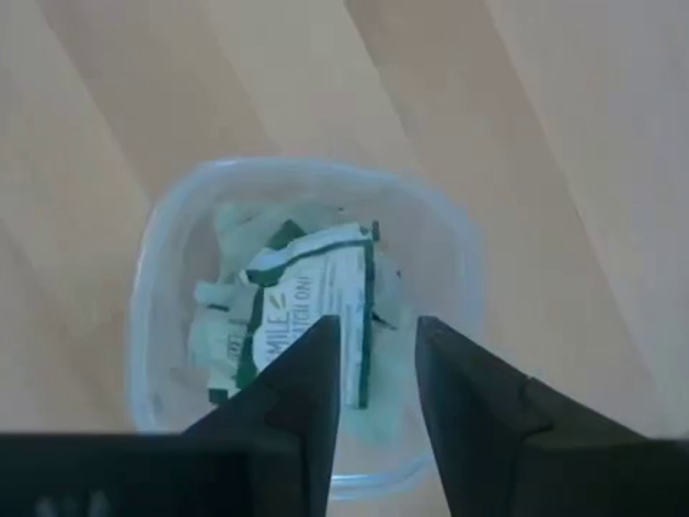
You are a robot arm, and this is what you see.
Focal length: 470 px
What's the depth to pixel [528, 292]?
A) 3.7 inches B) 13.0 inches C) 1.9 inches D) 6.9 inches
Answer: D
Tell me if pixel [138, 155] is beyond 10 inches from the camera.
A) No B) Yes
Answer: A
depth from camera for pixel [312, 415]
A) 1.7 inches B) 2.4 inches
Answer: B
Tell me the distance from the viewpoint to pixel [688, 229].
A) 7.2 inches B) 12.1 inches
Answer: A
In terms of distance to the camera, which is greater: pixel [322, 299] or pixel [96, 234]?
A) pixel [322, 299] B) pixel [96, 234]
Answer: B
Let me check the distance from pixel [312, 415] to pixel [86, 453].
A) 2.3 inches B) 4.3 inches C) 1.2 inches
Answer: C
